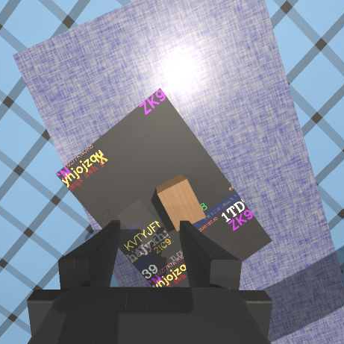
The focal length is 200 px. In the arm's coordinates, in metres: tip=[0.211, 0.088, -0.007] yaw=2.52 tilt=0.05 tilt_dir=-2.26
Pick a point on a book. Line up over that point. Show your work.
Book: pixel (133, 199)
Spot straight below the gripper: (149, 202)
Error right in the picture ≈ -0.019 m
Error up in the picture ≈ 0.004 m
Picture right, in the arm's axes = (cos(yaw), sin(yaw)) = (cos(2.52), sin(2.52)) = (-0.813, 0.582)
Picture up, in the arm's axes = (-sin(yaw), cos(yaw)) = (-0.582, -0.813)
Move = error right × picture right + error up × picture up = -0.019 × (-0.813, 0.582) + 0.004 × (-0.582, -0.813) = (0.013, -0.014) m
Target = tip + move = (0.211, 0.088) + (0.013, -0.014) = (0.224, 0.074) m
Distance to move = √(0.013² + (-0.014)²) = 0.019 m
Lined up before the move (within 0.02 m)? 0.019 < 0.02, so yes
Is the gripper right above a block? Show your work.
Block: pixel (180, 201)
Spot straight below the gripper: (149, 202)
Error right in the picture ≈ 0.030 m
Error up in the picture ≈ 0.010 m
Picture right, in the arm's axes = (cos(yaw), sin(yaw)) = (cos(2.52), sin(2.52)) = (-0.813, 0.582)
Picture up, in the arm's axes = (-sin(yaw), cos(yaw)) = (-0.582, -0.813)
Move = error right × picture right + error up × picture up = 0.030 × (-0.813, 0.582) + 0.010 × (-0.582, -0.813) = (-0.030, 0.009) m
Target = tip + move = (0.211, 0.088) + (-0.030, 0.009) = (0.181, 0.097) m
Distance to move = √((-0.030)² + 0.009²) = 0.031 m
Lined up (within 0.02 m)? 0.031 ≥ 0.02, so no
